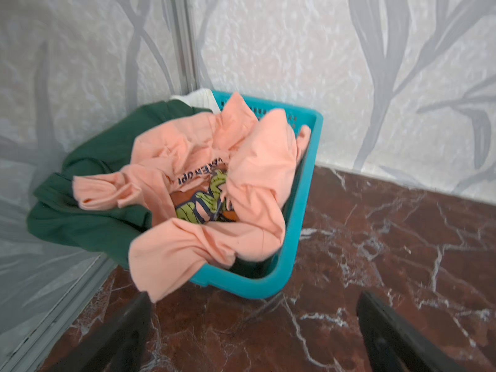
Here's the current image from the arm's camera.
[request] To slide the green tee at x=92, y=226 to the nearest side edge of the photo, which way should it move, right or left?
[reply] left
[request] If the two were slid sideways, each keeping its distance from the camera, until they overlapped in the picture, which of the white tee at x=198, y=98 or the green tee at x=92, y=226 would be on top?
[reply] the green tee
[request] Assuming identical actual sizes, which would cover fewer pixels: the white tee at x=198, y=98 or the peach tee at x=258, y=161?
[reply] the white tee
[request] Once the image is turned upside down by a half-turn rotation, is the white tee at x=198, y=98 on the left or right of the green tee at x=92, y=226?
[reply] left
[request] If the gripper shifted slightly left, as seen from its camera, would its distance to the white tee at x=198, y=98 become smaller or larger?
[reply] smaller
